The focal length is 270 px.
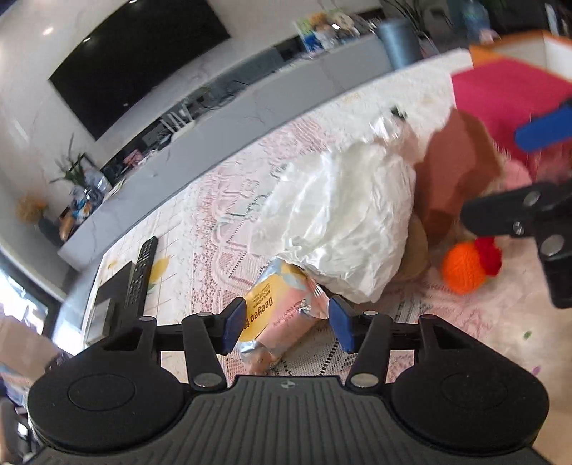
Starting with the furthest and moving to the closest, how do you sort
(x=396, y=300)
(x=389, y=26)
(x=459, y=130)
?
(x=389, y=26) > (x=396, y=300) > (x=459, y=130)

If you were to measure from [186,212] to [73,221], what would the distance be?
6.636ft

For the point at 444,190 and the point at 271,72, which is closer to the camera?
the point at 444,190

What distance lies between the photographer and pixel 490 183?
0.468 ft

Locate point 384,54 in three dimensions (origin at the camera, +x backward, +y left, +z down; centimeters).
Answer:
(-145.8, -68.0, -129.1)

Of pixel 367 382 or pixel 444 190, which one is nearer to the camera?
pixel 367 382

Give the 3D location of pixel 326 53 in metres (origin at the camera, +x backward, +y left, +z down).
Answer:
(-1.445, -0.256, -1.229)

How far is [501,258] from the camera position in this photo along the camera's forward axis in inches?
6.27

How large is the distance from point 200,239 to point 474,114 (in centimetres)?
42.5

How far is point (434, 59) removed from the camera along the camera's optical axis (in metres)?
0.512

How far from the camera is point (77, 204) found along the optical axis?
1.768 m

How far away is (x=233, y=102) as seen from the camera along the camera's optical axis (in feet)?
4.970

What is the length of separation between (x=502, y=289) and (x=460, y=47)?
97.02 inches

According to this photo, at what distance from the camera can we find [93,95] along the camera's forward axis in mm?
1290

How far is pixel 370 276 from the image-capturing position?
0.592 feet

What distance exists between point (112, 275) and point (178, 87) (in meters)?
1.572

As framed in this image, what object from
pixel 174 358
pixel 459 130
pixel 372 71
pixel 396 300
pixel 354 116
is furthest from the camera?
pixel 372 71

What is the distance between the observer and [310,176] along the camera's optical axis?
0.727ft

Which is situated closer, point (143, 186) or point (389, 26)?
point (389, 26)

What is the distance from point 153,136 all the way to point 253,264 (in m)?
1.876

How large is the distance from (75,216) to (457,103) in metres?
2.486

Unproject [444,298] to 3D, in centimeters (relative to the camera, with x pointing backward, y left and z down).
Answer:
(-19.7, -13.4, 5.1)

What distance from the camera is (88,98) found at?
1280 millimetres
